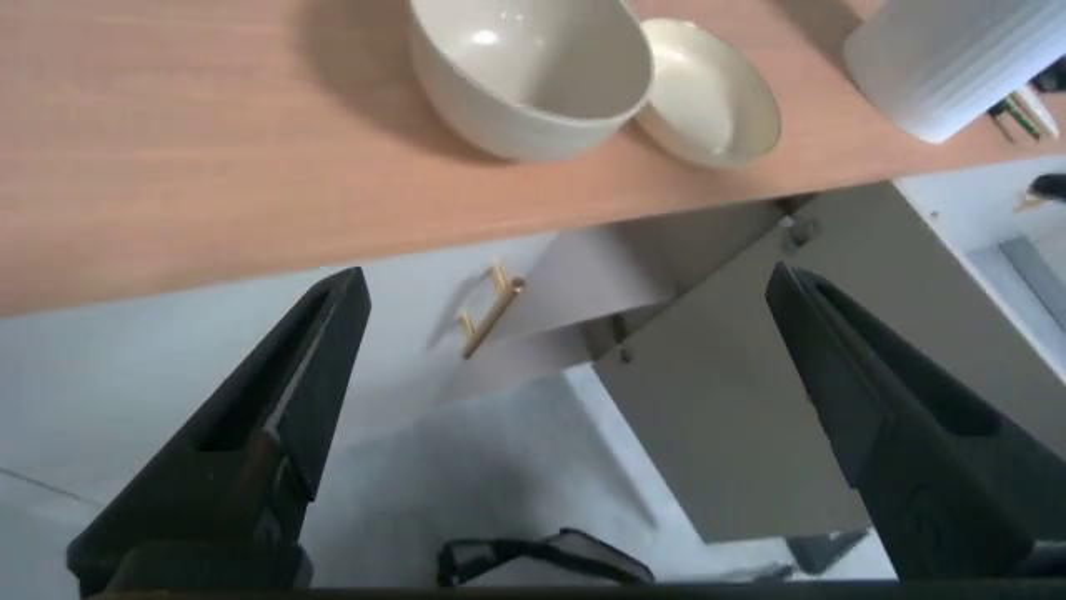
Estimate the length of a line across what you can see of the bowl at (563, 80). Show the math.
Actual size ≈ 12.8 cm
Edges: (420, 80), (650, 80)
Size in the image = 650 - 420 = 230 px
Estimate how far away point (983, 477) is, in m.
0.070
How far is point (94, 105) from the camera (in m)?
0.241
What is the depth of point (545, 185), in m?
0.324
